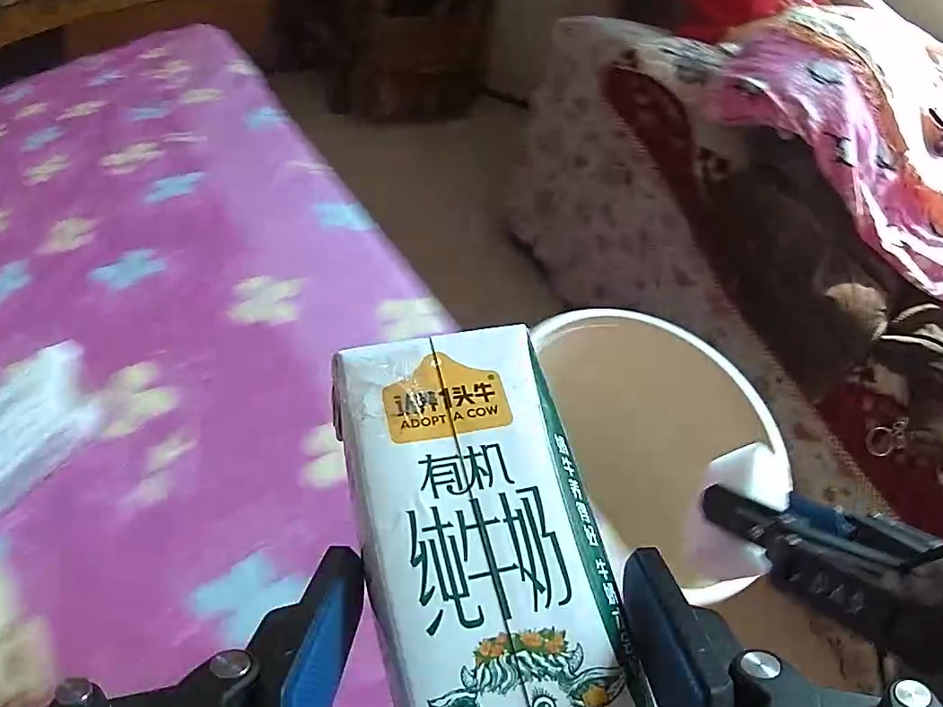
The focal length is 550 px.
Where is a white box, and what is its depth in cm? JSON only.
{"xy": [516, 678], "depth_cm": 9.3}
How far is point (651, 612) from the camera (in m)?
0.094
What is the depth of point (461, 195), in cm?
114.9
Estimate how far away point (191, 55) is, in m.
0.451
